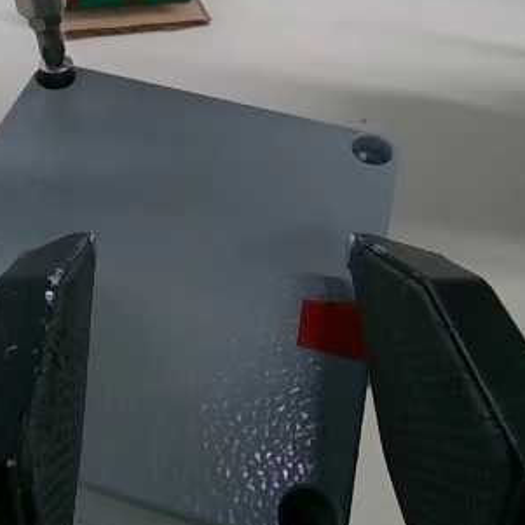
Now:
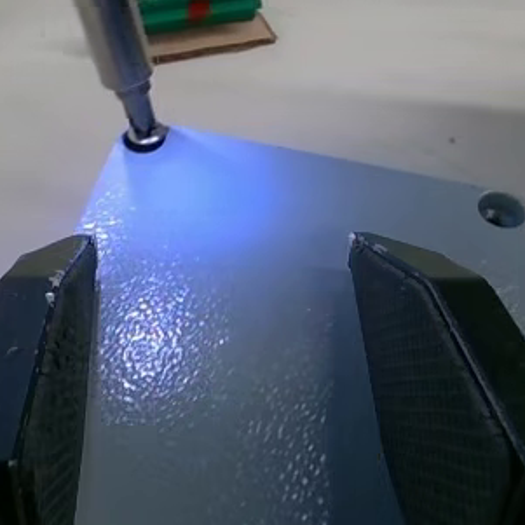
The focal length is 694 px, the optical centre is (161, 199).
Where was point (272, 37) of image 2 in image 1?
[206, 19]
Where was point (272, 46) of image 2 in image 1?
[206, 27]
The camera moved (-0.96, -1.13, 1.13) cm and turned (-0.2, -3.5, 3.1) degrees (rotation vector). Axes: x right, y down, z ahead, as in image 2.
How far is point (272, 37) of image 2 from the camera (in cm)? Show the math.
Same point in image 1: (206, 19)
Lens distortion: small
With the camera's turn undone = (206, 19) rotated by (0.2, 3.5, -3.1) degrees = (239, 12)
Disparity in x = 239 - 272 = -33 px
Pixels from centre = 239 - 161 = 78 px
Depth = (focal length * move right - pixels from centre * move ahead) / disparity = (694 * (-0.96) - 78 * 1.13) / (-33) = (-666.24 - 88.14) / (-33) = -754.38 / (-33) = 22.9 cm
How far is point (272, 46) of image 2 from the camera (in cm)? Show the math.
Same point in image 1: (206, 27)
Lens distortion: small
With the camera's turn undone = (206, 27) rotated by (0.2, 3.5, -3.1) degrees = (239, 20)
Disparity in x = 239 - 272 = -33 px
Pixels from centre = 239 - 161 = 78 px
Depth = (focal length * move right - pixels from centre * move ahead) / disparity = (694 * (-0.96) - 78 * 1.13) / (-33) = (-666.24 - 88.14) / (-33) = -754.38 / (-33) = 22.9 cm
